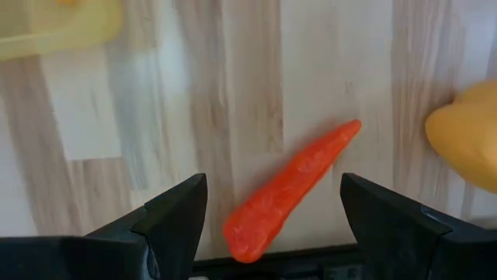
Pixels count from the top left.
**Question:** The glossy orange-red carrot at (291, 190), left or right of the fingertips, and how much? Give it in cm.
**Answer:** 2.1 centimeters to the right

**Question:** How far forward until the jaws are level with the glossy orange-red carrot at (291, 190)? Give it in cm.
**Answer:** 7.4 centimeters

